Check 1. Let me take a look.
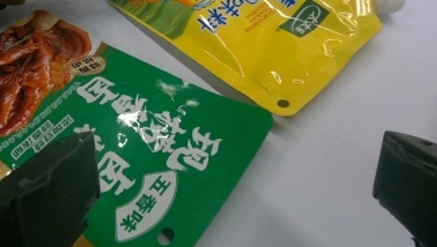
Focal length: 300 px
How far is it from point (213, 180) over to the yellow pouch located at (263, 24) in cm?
12.1 centimeters.

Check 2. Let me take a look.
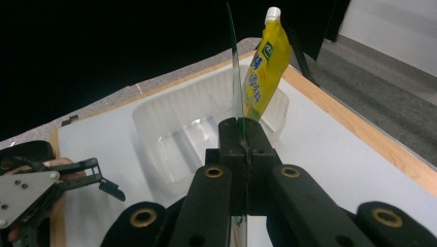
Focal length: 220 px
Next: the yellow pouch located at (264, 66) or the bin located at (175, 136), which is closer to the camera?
The yellow pouch.

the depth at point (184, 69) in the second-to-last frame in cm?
20.7 centimeters.

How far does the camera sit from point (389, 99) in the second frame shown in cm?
133.3 centimeters.

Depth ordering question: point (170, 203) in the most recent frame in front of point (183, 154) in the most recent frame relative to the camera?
Yes.

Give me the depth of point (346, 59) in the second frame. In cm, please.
162.5 centimeters.

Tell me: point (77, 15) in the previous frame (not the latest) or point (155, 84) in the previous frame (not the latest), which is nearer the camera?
Point (155, 84) in the previous frame (not the latest).

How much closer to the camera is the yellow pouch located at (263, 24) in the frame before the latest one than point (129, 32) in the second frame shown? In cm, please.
96.8 centimeters.

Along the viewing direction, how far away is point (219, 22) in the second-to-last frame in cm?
20.8 centimeters.

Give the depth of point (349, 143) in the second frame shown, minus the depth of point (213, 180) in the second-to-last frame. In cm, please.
25.2 centimeters.

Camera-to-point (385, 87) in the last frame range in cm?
140.5 centimeters.

